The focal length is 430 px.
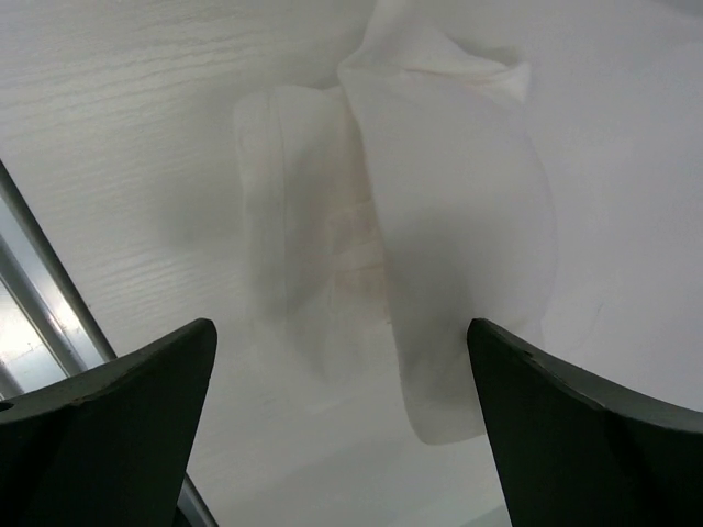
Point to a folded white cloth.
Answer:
[439,220]

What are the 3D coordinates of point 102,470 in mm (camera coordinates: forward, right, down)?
(80, -47, 38)

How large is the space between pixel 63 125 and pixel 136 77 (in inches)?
1.39

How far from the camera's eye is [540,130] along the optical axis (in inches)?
9.01

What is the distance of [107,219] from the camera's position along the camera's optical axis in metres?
0.188

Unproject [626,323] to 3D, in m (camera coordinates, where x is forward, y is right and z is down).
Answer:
(0.302, 0.195, 0.040)

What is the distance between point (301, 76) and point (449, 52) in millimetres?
70

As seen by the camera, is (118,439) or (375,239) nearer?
(118,439)

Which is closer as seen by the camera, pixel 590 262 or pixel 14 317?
pixel 14 317

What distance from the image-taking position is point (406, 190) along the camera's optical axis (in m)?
0.216

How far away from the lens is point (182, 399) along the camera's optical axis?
0.390 feet

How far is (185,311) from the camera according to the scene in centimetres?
21.3

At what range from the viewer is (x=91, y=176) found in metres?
0.181

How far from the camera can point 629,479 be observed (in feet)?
0.215

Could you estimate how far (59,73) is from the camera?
6.49 inches

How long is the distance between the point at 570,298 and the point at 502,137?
122 millimetres

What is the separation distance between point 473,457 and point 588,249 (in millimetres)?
166

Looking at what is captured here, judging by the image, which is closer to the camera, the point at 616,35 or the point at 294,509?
the point at 616,35
